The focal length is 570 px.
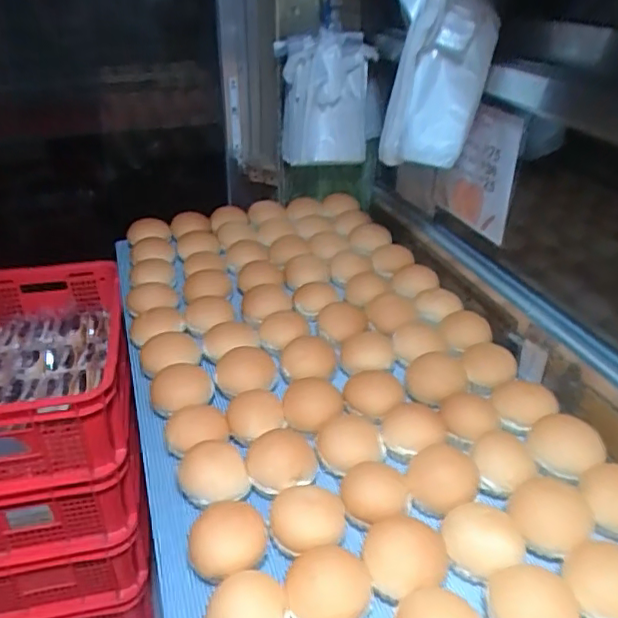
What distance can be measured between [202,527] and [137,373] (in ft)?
1.172

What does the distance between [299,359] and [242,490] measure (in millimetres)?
248

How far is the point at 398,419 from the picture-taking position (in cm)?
81.6

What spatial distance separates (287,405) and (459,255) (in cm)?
50.3

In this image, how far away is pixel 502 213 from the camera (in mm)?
963

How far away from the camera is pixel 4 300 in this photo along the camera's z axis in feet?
4.229

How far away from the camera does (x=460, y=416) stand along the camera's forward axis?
2.680ft

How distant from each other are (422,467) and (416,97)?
1.859 ft

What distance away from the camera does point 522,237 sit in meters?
1.225

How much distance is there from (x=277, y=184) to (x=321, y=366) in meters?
0.639

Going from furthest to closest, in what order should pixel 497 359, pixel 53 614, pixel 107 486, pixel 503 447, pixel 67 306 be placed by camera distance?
pixel 67 306
pixel 53 614
pixel 107 486
pixel 497 359
pixel 503 447

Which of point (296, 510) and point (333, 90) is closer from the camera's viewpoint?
point (296, 510)

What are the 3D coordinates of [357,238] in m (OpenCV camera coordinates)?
(0.106, -0.155, 1.252)

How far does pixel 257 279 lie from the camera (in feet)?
3.715

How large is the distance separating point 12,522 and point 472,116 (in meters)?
1.071

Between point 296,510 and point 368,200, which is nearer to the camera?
point 296,510

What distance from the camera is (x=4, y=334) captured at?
1.247 meters

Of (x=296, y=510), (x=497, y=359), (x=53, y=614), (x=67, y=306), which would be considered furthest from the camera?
(x=67, y=306)

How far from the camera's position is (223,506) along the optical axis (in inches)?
26.97

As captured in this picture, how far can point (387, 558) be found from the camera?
632mm

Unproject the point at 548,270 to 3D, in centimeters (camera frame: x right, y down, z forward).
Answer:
(45.1, -7.3, 107.6)

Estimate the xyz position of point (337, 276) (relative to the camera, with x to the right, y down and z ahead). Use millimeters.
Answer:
(58, -66, 1156)
